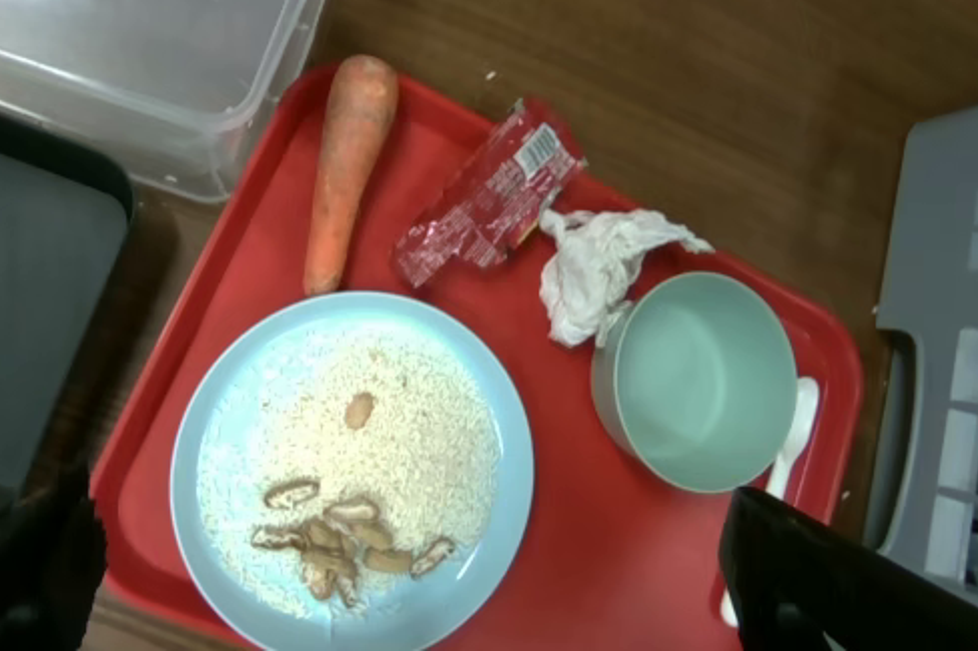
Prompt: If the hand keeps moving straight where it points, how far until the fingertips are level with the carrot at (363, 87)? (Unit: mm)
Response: Roughly 272mm ahead of the tips.

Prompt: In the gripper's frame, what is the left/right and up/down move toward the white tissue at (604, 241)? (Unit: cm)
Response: Move the gripper 10.8cm right and 6.3cm down.

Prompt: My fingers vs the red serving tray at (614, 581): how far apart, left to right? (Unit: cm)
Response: Maybe 11.8cm right.

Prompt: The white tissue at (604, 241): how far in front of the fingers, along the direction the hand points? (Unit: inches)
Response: 10.6in along the approach axis.

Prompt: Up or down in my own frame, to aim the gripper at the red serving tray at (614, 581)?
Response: Move the gripper down.

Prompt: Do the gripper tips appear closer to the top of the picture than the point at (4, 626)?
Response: Yes.

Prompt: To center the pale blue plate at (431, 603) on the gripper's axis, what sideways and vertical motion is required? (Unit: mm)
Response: You'd move 11mm right and 223mm down.

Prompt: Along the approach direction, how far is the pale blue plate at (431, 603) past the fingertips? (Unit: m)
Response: Still 0.162m.

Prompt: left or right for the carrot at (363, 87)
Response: That's left.

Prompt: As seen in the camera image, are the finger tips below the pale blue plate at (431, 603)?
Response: No.

